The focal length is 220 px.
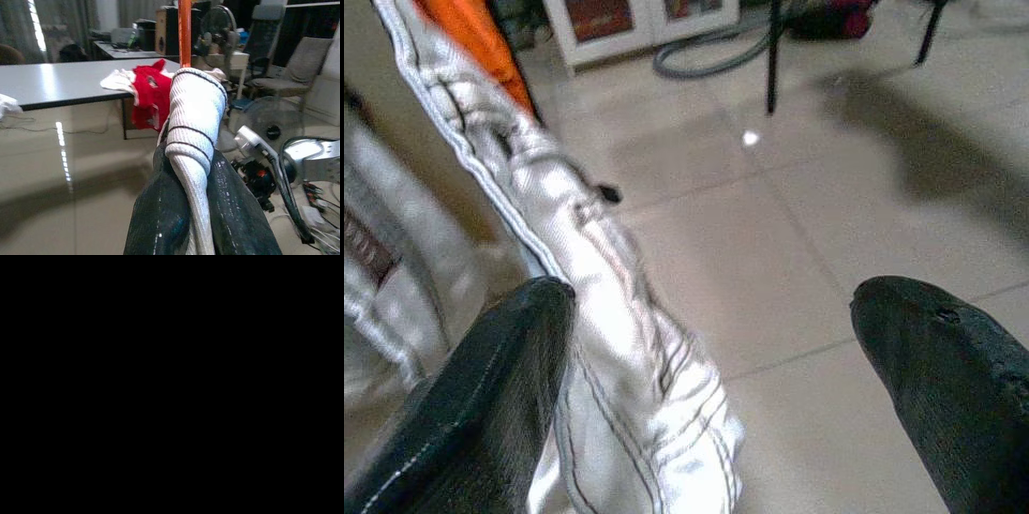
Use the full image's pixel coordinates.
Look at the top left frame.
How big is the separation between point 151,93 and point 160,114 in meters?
0.10

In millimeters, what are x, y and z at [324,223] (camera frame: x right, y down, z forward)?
(789, 497, 1114)

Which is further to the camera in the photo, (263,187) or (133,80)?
(133,80)

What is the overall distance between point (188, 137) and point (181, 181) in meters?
0.01

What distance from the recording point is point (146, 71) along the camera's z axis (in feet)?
3.14

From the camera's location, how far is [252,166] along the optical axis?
0.33 m

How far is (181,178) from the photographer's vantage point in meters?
0.06

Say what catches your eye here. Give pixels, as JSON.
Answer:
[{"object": "orange hanger", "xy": [184, 32]}, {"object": "waistband", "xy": [193, 117]}]

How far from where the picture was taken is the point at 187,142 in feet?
0.21

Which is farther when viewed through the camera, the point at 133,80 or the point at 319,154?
the point at 133,80

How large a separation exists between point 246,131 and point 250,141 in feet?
0.07

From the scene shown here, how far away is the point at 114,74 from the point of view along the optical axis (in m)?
0.94

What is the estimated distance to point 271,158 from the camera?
0.31 meters

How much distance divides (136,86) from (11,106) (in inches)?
15.94

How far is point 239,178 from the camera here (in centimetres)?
6.8

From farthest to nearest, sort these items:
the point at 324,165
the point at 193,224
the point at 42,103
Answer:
the point at 42,103, the point at 324,165, the point at 193,224

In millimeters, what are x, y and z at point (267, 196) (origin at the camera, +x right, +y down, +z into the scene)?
(144, 105, 325)

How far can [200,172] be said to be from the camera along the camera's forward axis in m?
0.06
